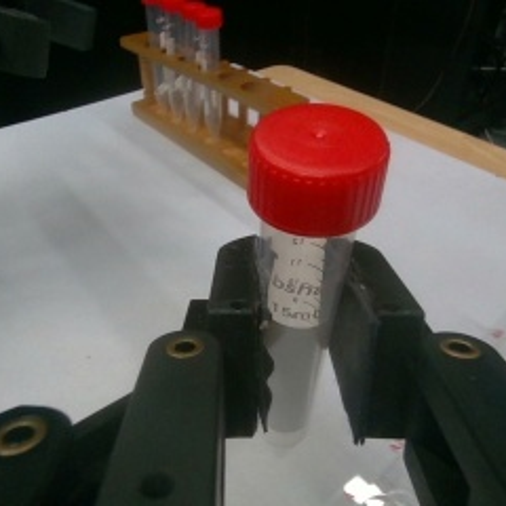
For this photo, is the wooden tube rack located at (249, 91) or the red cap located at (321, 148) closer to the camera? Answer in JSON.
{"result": "red cap"}
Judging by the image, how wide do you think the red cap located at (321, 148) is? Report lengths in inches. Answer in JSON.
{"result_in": 0.7}
